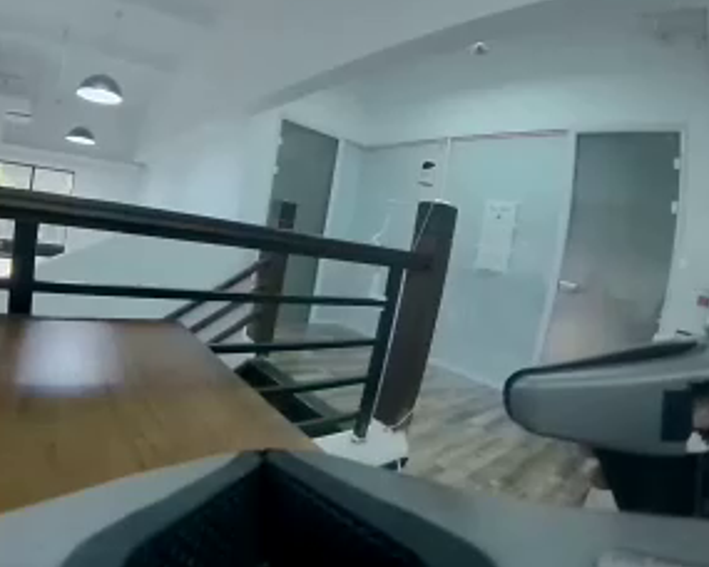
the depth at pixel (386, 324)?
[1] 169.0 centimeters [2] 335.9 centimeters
1

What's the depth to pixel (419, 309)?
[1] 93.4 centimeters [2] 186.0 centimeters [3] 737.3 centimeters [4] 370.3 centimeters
2

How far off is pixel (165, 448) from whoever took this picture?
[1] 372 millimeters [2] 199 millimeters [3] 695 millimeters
1

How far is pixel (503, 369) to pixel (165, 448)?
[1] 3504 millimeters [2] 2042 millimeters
1

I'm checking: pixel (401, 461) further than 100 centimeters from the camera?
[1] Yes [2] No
1

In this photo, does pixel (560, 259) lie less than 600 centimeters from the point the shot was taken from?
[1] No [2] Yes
2

